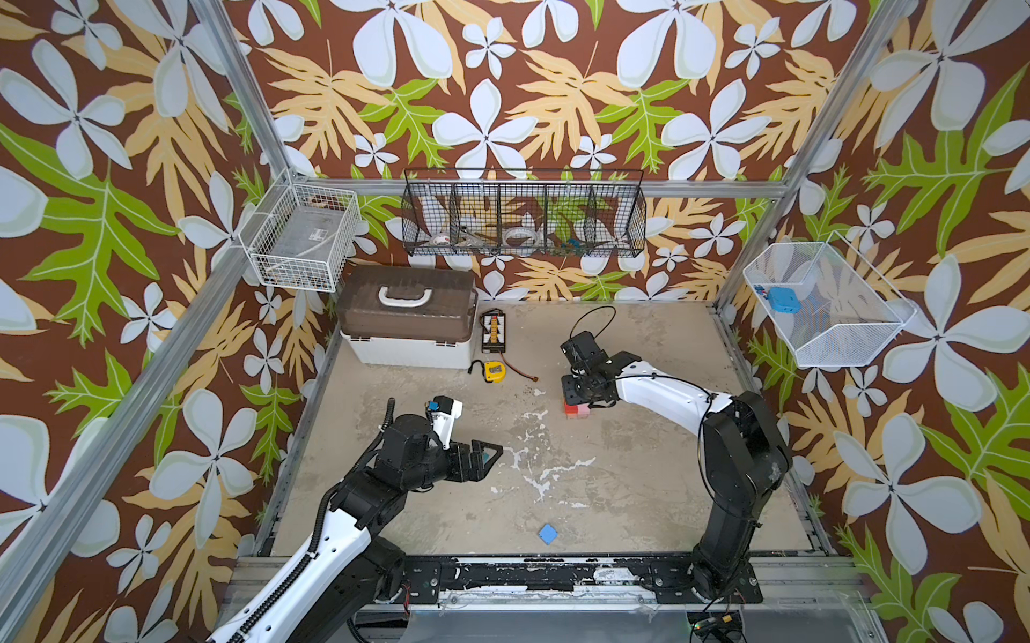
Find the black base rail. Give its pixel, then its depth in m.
(669, 577), 0.756 m
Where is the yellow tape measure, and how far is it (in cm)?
(494, 372), 103.9 cm
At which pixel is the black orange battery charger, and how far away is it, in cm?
(493, 330), 114.0 cm
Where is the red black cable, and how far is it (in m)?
(535, 379), 1.053 m
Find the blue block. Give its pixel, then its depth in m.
(548, 534), 0.808 m
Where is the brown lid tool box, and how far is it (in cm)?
(411, 330), 97.2 cm
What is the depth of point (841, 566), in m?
0.79
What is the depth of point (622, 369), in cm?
65.8
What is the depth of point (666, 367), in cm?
109.4
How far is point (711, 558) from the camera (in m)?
0.64
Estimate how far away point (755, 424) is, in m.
0.53
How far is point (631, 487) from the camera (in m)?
0.87
